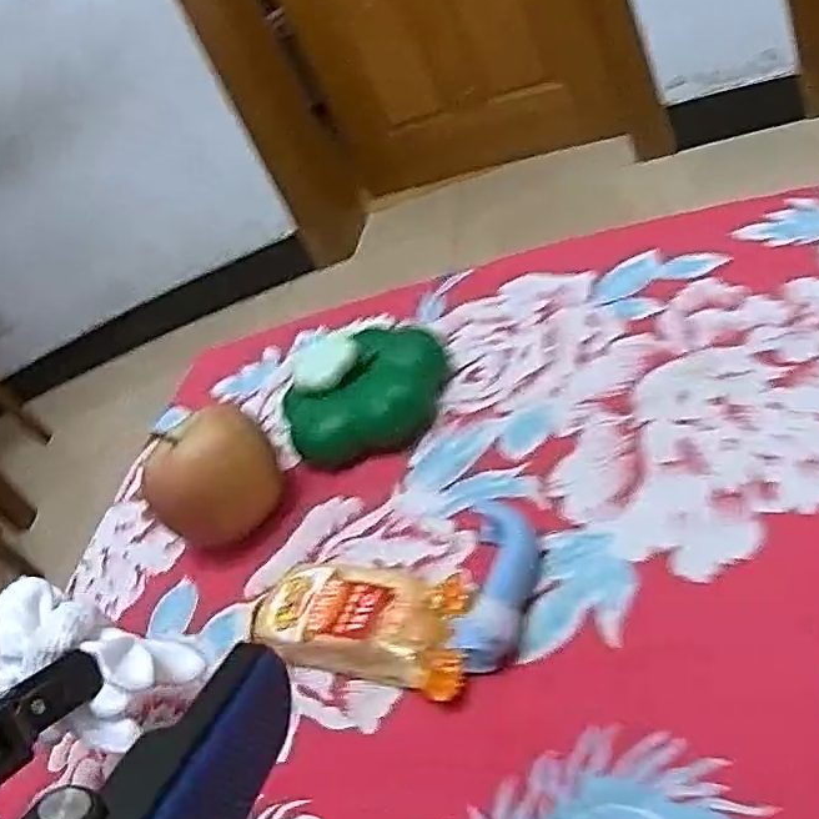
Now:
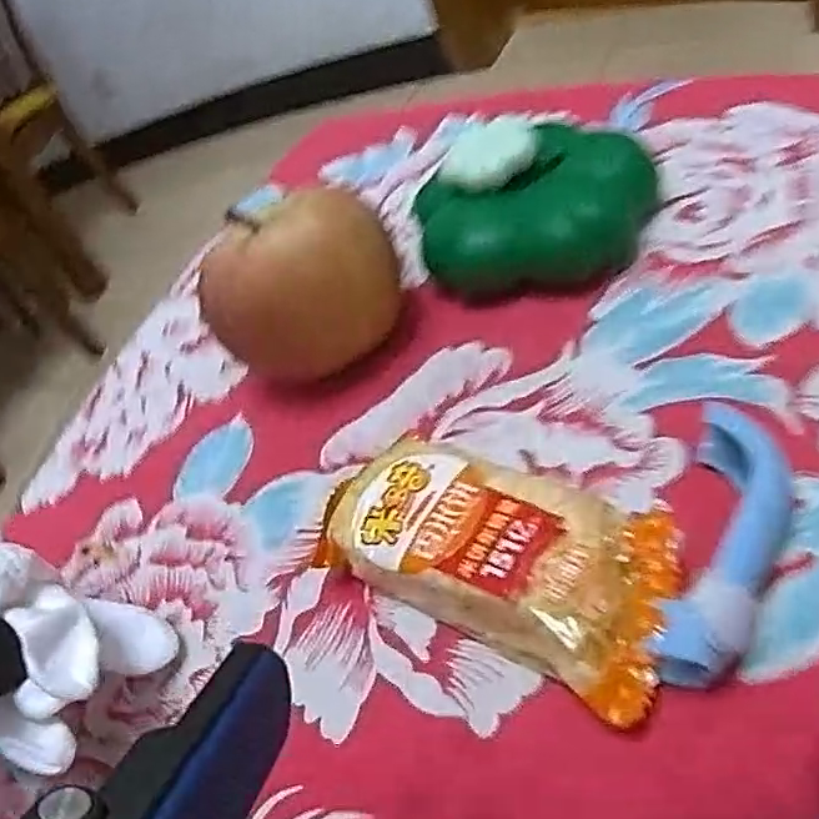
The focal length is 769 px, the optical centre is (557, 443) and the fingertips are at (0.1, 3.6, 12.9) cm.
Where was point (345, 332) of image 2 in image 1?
[247, 507]
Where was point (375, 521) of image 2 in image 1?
[282, 615]
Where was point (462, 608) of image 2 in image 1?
[344, 658]
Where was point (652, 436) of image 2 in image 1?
[454, 532]
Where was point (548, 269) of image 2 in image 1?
[378, 437]
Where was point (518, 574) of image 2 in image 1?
[370, 624]
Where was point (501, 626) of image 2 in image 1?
[368, 662]
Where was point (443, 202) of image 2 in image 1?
[300, 403]
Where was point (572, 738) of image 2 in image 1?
[422, 721]
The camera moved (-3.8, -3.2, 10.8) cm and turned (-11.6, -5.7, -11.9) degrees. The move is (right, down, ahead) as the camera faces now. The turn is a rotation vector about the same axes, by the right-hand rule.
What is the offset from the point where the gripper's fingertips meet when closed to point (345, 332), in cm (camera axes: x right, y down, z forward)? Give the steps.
Same point in image 1: (247, 507)
Lens distortion: too large to triangulate
Estimated depth ≈ 24.4 cm
Right of the camera ≈ -7.0 cm
Down from the camera ≈ -3.6 cm
Offset = (right, down, depth) − fingertips = (-7.0, -3.6, 24.4) − (0.1, 3.6, 12.9) = (-7.1, -7.2, 11.5) cm
Would closing now pinch that exact spot? no
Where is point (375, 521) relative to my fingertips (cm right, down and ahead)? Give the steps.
Same point in image 1: (282, 615)
Lens distortion: too large to triangulate
Estimated depth ≈ 19.5 cm
Right of the camera = (x − centre x) × depth ÷ focal length = (375 − 557) × 19.5 ÷ 769 = -4.6 cm
Down from the camera = (y − centre y) × depth ÷ focal length = (521 − 443) × 19.5 ÷ 769 = 2.0 cm
Offset = (right, down, depth) − fingertips = (-4.6, 2.0, 19.5) − (0.1, 3.6, 12.9) = (-4.7, -1.6, 6.6) cm
Would closing now pinch that exact spot? no
